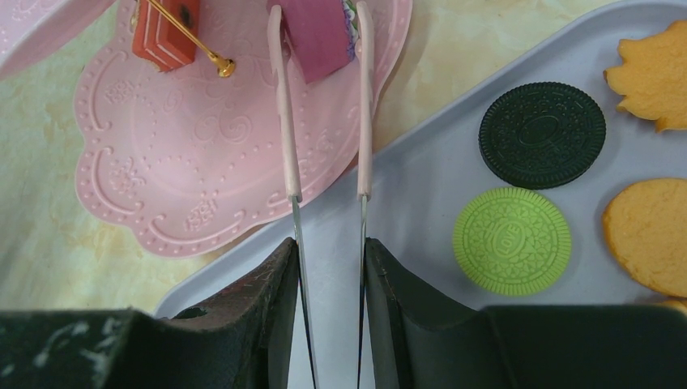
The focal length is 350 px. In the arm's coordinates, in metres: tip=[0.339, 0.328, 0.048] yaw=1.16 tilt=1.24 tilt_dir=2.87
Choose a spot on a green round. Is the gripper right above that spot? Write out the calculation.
Green round: at (511, 231)
Going straight down, the gripper lands at: (357, 255)
Error right in the picture ≈ 0.069 m
Error up in the picture ≈ 0.004 m
Picture right, in the arm's axes = (cos(yaw), sin(yaw)) = (cos(1.16), sin(1.16)) = (0.399, 0.917)
Picture up, in the arm's axes = (-sin(yaw), cos(yaw)) = (-0.917, 0.399)
Move = error right × picture right + error up × picture up = 0.069 × (0.399, 0.917) + 0.004 × (-0.917, 0.399) = (0.024, 0.065) m
Target = tip + move = (0.339, 0.328) + (0.024, 0.065) = (0.363, 0.393) m
Length of the move = √(0.024² + 0.065²) = 0.069 m
Lined up (within 0.02 m)? 0.069 ≥ 0.02, so no
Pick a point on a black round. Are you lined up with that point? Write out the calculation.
Black round: at (542, 129)
Going straight down, the gripper lands at: (357, 255)
Error right in the picture ≈ 0.087 m
Error up in the picture ≈ 0.045 m
Picture right, in the arm's axes = (cos(yaw), sin(yaw)) = (cos(1.16), sin(1.16)) = (0.399, 0.917)
Picture up, in the arm's axes = (-sin(yaw), cos(yaw)) = (-0.917, 0.399)
Move = error right × picture right + error up × picture up = 0.087 × (0.399, 0.917) + 0.045 × (-0.917, 0.399) = (-0.007, 0.098) m
Target = tip + move = (0.339, 0.328) + (-0.007, 0.098) = (0.332, 0.426) m
Length of the move = √((-0.007)² + 0.098²) = 0.098 m
Lined up (within 0.02 m)? 0.098 ≥ 0.02, so no
